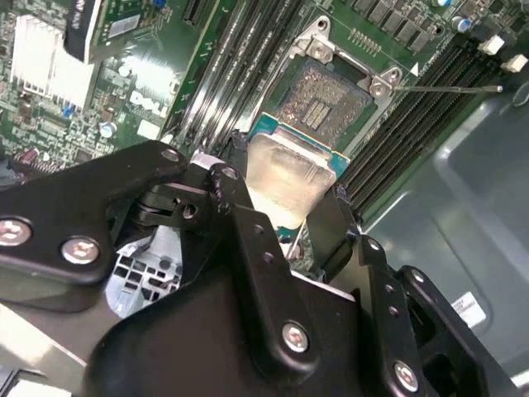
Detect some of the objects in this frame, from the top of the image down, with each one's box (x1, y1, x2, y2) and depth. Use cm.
- green motherboard: [0, 0, 231, 172]; 21.5 cm
- green motherboard: [264, 0, 520, 157]; 19.0 cm
- silver heat sink: [11, 15, 94, 109]; 19.8 cm
- black RAM slot: [339, 36, 499, 213]; 22.1 cm
- metal CPU socket: [273, 59, 372, 148]; 21.3 cm

